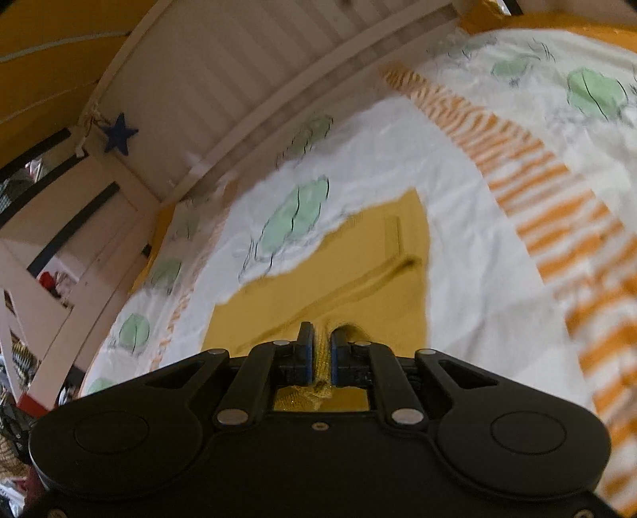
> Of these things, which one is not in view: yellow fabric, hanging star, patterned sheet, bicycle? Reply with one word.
Bicycle
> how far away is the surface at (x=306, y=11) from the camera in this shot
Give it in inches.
34.5
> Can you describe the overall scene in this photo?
A black two-fingered gripper is holding a piece of mustard-yellow fabric above a white sheet printed with green leaf shapes and orange stripes. Behind it is a pale ribbed panel with a small star hanging near the corner. Shelves or openings with assorted items are visible on the left.
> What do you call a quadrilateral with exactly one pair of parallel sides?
A trapezoid (or trapezium)
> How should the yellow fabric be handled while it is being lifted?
Keep a firm pinch on the gathered part and lift it slowly so it doesn't slip or snag.
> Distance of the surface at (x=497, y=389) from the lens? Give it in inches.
2.4
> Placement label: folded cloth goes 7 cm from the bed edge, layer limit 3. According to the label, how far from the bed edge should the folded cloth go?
7 cm
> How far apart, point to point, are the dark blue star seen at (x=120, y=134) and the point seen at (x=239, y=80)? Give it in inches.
27.7
